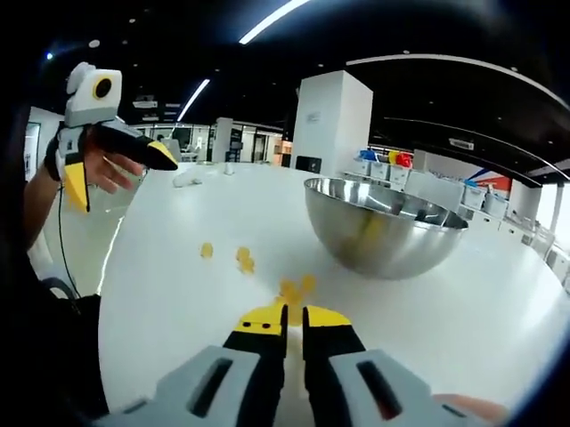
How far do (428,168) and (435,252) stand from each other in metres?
8.75

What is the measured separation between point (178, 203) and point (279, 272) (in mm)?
305

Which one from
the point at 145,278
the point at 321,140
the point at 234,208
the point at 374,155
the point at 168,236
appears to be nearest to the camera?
the point at 145,278

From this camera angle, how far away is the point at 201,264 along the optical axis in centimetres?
18.1

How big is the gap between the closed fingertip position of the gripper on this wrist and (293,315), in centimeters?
2.9

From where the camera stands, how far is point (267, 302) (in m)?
0.15

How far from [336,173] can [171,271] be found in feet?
9.63

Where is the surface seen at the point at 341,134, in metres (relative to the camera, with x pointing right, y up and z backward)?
(0.768, 1.281, -2.741)

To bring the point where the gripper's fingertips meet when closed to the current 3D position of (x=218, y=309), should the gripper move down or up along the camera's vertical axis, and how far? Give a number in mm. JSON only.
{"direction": "down", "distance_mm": 20}

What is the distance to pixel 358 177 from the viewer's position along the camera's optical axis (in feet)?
8.96

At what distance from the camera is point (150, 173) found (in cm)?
77.2

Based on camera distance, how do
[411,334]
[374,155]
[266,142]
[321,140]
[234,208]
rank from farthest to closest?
[266,142]
[321,140]
[374,155]
[234,208]
[411,334]

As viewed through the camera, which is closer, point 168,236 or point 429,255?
point 429,255

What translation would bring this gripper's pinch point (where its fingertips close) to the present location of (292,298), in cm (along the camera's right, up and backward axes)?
(-1.2, -1.9, -2.8)

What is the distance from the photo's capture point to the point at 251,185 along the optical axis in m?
0.65

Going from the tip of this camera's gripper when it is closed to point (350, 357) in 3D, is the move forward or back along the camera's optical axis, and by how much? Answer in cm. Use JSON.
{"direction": "back", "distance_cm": 7.7}

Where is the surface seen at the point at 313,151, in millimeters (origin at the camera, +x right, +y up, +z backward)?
(337, 1083, -3081)

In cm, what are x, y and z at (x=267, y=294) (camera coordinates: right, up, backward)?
(-2.3, -7.2, -15.6)

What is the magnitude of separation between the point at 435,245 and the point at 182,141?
7925mm

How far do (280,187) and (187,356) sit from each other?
0.63m

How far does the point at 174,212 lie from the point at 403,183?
2.42 metres

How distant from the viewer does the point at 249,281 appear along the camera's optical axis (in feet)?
0.56

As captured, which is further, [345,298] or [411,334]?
[345,298]

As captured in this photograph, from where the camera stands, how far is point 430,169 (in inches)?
250.06

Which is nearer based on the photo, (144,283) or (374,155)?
(144,283)

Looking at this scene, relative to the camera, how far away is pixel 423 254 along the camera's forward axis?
11.9cm

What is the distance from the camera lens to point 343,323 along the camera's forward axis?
8.1cm
